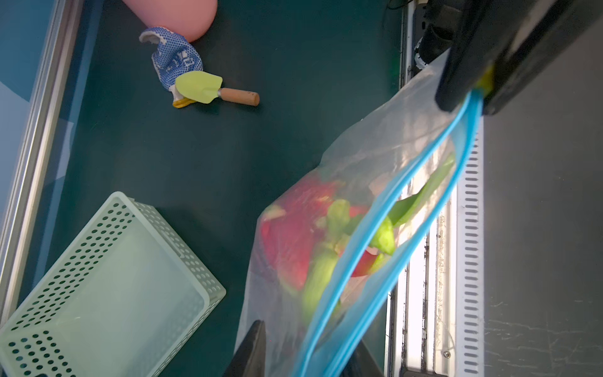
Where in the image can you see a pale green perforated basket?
(29, 326)

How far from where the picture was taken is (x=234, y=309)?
1.257 ft

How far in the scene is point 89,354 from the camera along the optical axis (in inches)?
15.81

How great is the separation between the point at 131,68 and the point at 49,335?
538 mm

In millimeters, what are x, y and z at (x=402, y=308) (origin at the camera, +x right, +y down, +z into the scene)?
(170, 162, 344)

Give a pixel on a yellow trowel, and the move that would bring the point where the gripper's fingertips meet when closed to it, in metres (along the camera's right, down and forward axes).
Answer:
(202,87), offset (-0.195, -0.267, 0.334)

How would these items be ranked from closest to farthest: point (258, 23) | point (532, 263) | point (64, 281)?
point (532, 263)
point (64, 281)
point (258, 23)

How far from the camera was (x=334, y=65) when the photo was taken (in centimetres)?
42.2

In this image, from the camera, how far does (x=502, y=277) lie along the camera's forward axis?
331 millimetres

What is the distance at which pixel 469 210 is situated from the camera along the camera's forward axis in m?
0.35

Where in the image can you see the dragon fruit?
(293,241)

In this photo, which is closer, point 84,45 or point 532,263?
point 532,263

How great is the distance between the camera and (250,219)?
40.2cm

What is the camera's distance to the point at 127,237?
422mm

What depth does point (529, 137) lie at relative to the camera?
354 millimetres

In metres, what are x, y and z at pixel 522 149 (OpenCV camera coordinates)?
(0.378, -0.083, 0.353)

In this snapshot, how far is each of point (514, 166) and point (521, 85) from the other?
0.41 meters

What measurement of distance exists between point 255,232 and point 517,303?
0.44 meters

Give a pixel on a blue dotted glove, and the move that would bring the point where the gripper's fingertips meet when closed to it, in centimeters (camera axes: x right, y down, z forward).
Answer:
[173,55], offset (-25.5, -33.0, 33.5)

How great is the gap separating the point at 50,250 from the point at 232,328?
433 millimetres

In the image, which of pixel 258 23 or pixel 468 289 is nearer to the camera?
pixel 468 289
